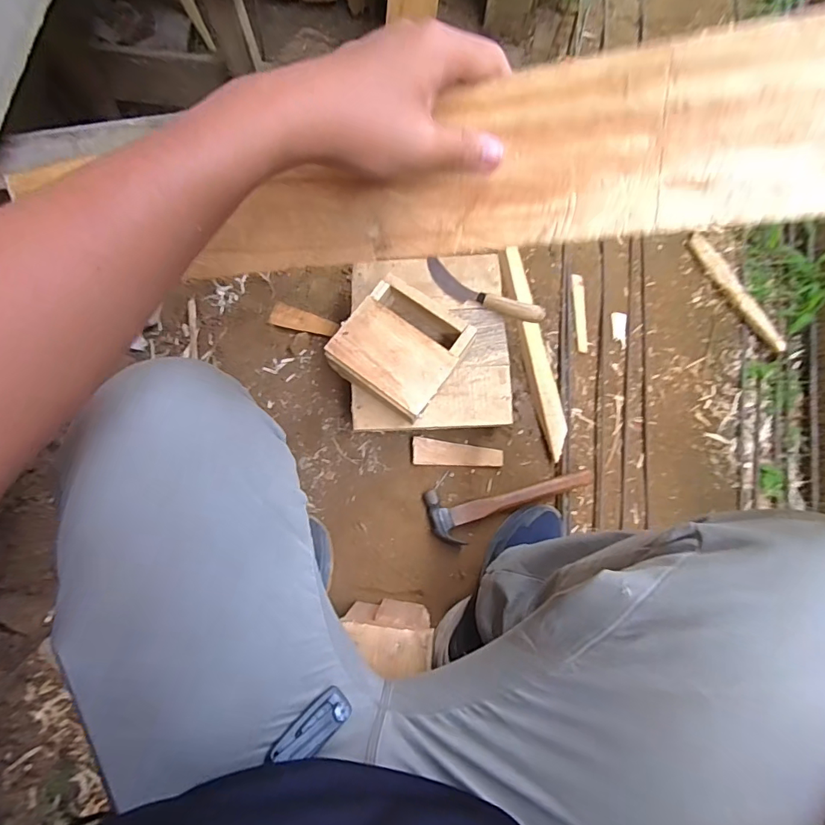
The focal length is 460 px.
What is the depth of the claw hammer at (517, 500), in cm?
73.8
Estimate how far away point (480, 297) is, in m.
0.682
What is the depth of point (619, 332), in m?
0.897
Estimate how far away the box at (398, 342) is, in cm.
65.1
